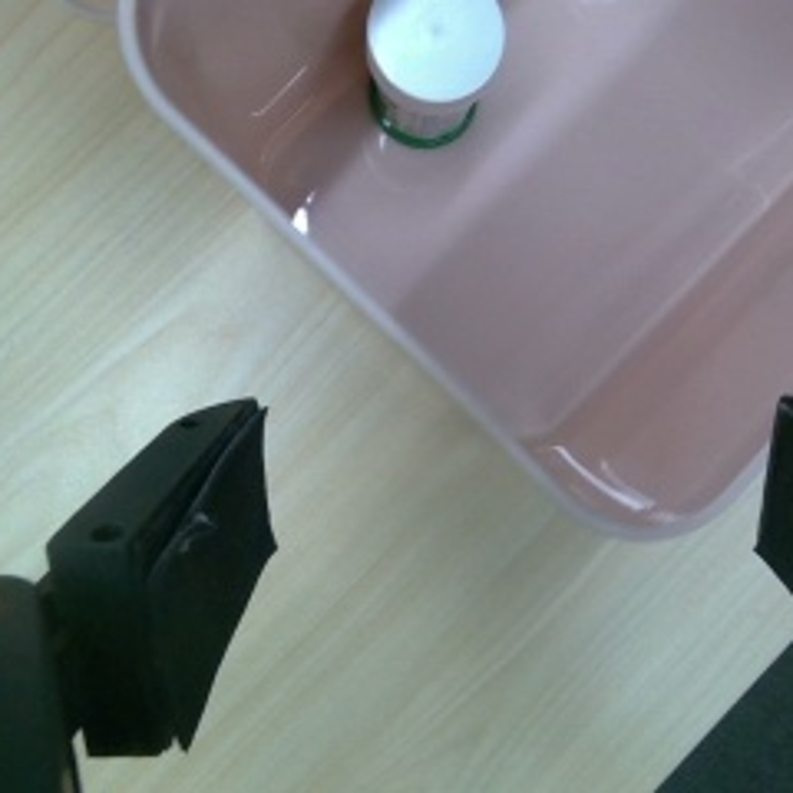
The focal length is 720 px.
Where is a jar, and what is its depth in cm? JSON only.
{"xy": [434, 51], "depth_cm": 20.6}
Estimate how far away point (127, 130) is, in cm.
25.0
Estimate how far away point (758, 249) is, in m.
0.261
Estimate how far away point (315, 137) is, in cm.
25.7
